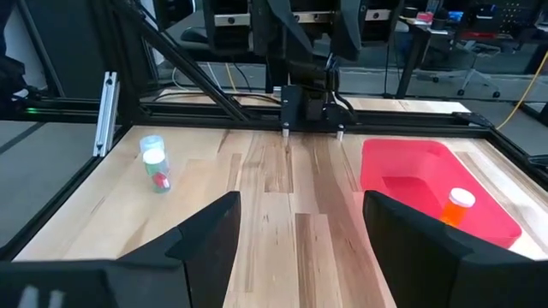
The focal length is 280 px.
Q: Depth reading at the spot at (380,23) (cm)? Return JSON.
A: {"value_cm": 24.1}
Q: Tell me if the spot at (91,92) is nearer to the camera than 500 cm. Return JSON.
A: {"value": true}
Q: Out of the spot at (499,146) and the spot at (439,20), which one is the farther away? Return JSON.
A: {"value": "spot at (439,20)"}
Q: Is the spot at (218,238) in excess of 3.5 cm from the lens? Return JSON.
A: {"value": true}
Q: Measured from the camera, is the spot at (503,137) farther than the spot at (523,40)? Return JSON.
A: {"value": false}
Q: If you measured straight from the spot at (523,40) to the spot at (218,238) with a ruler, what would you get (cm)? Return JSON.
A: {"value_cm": 259.8}
